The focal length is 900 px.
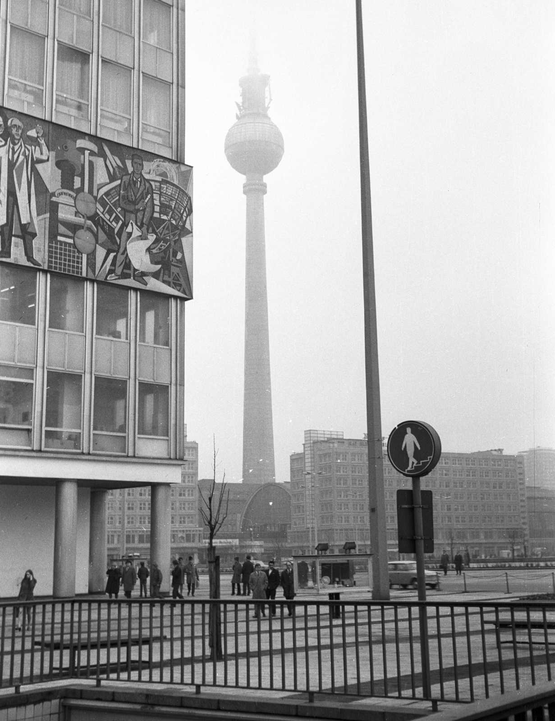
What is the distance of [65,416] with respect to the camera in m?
33.8

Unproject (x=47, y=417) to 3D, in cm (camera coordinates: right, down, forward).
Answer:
(-848, 212, 3322)

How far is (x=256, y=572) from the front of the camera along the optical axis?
79.8 feet

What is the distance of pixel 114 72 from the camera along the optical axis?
124 feet

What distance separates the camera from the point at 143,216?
37250mm

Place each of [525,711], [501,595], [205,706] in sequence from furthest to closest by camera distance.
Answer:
[501,595] > [205,706] > [525,711]

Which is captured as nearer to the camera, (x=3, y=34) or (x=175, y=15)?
(x=3, y=34)

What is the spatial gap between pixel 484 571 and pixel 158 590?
35.2 meters

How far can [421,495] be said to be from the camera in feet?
31.3

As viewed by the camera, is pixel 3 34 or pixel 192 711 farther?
pixel 3 34

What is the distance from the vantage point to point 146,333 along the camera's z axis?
37.2m

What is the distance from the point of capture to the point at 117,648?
10.0m

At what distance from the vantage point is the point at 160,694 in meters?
9.05

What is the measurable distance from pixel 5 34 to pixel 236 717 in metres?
31.7

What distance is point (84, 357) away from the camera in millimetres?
34625

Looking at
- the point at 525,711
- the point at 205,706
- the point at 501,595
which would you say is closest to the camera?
the point at 525,711

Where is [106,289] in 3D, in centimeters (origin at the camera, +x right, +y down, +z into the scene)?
(-683, -284, 3603)

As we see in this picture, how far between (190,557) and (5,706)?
29.5 meters

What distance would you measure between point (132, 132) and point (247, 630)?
104 ft

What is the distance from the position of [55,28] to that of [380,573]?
27.4 meters

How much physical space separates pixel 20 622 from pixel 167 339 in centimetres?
2821

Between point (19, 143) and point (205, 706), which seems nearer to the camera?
point (205, 706)

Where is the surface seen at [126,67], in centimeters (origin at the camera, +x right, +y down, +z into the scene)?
(-635, -1236, 3803)
